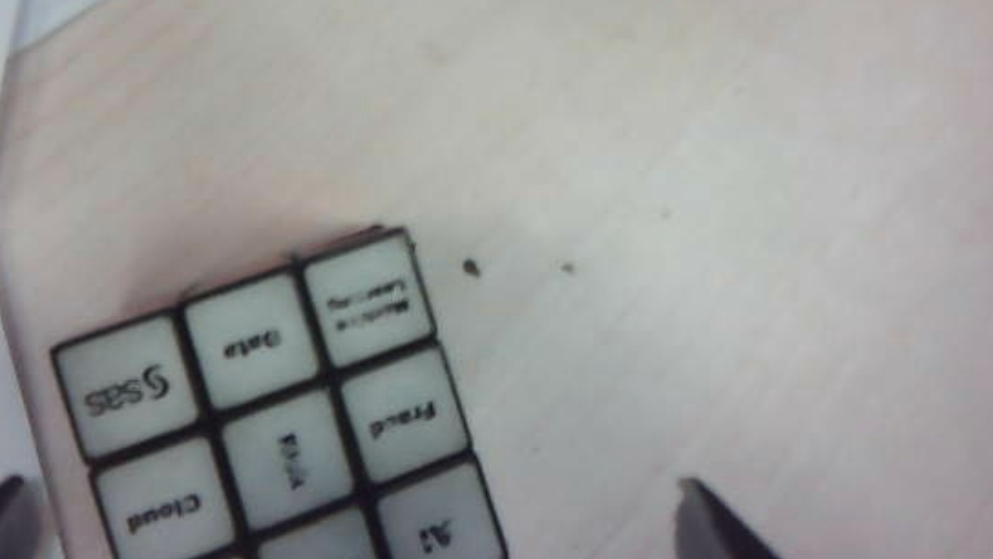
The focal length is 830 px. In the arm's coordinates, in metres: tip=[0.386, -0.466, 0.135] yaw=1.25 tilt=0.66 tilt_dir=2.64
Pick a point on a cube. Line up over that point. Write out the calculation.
Cube: at (344, 519)
Going straight down, the gripper lands at: (340, 429)
Offset right in the picture ≈ 0.001 m
Offset up in the picture ≈ -0.013 m
Picture right, in the arm's axes = (cos(yaw), sin(yaw)) = (cos(1.25), sin(1.25)) = (0.315, 0.949)
Picture up, in the arm's axes = (-sin(yaw), cos(yaw)) = (-0.949, 0.315)
Move = offset right × picture right + offset up × picture up = 0.001 × (0.315, 0.949) + (-0.013) × (-0.949, 0.315) = (0.013, -0.003) m
Goal = tip + move = (0.386, -0.466) + (0.013, -0.003) = (0.399, -0.469) m
Distance to move = √(0.013² + (-0.003)²) = 0.013 m
Lined up before moving (within 0.02 m)? 0.013 < 0.02, so yes
